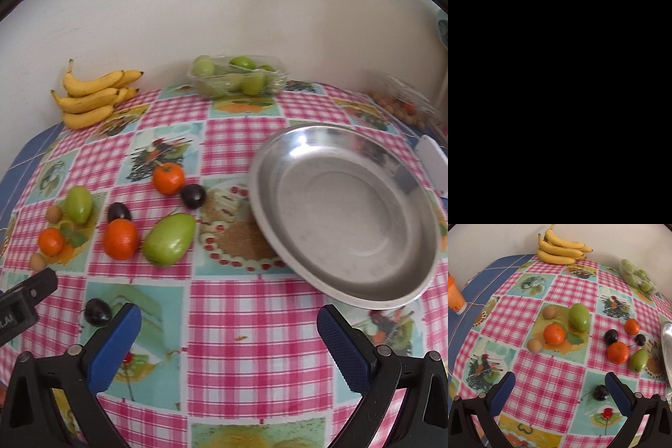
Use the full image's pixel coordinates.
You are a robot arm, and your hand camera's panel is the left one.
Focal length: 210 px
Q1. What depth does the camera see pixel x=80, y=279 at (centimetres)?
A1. about 19.4 centimetres

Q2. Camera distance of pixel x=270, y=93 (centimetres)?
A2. about 34.1 centimetres

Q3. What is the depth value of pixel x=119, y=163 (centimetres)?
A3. about 28.3 centimetres

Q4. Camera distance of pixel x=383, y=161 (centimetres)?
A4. about 22.3 centimetres

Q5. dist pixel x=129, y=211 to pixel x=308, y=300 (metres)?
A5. about 0.200 metres

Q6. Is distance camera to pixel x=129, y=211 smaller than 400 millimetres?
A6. yes

